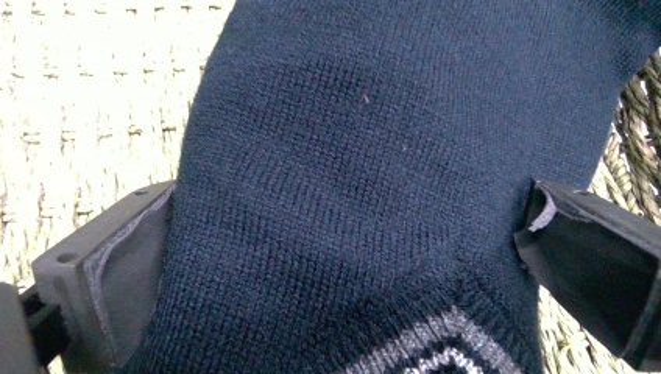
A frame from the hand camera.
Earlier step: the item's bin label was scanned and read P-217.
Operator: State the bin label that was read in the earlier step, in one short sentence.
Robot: The bin label was P-217.
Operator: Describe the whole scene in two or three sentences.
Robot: A dark blue knitted item with a grey and white pattern near the bottom lies on a pale woven surface. Two dark gripper fingers with worn edges reach in from the left and right sides. The light is brighter on the left, where the woven surface looks washed out.
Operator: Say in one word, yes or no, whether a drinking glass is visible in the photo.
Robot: No
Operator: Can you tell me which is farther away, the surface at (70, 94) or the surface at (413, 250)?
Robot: The surface at (70, 94), by depth.
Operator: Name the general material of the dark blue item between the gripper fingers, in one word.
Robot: Fabric
